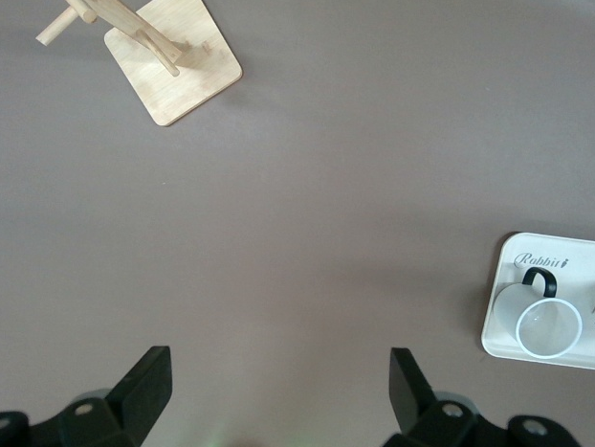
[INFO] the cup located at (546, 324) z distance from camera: 58.1 centimeters.
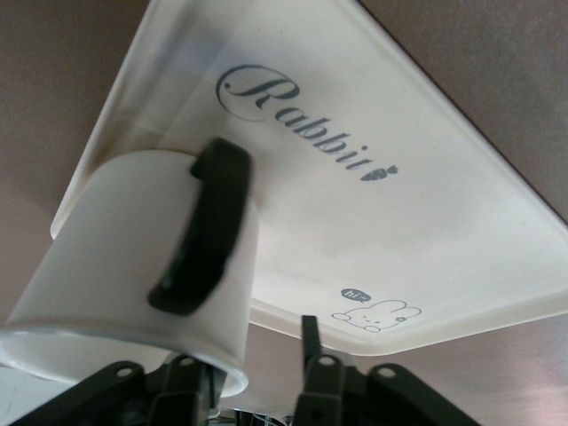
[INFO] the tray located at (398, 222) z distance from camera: 18.9 centimeters.
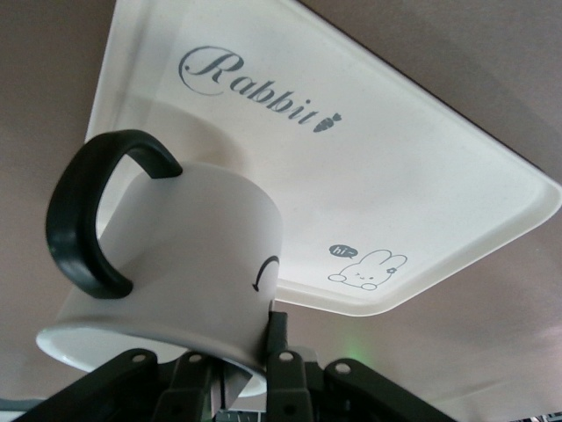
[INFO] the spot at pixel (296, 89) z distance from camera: 17.4 centimeters.
